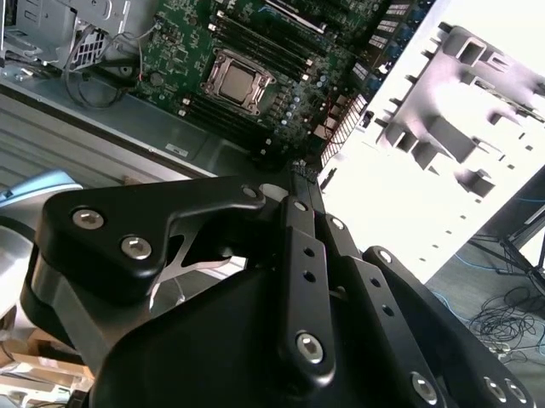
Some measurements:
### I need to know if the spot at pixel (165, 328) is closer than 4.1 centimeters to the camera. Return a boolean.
False

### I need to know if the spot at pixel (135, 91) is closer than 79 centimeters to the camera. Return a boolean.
True

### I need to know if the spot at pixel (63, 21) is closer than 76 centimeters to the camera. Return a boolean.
True

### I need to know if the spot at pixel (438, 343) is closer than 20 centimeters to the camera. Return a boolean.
True

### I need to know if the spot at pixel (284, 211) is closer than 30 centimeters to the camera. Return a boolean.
True

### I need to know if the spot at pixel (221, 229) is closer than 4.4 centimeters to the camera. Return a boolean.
False

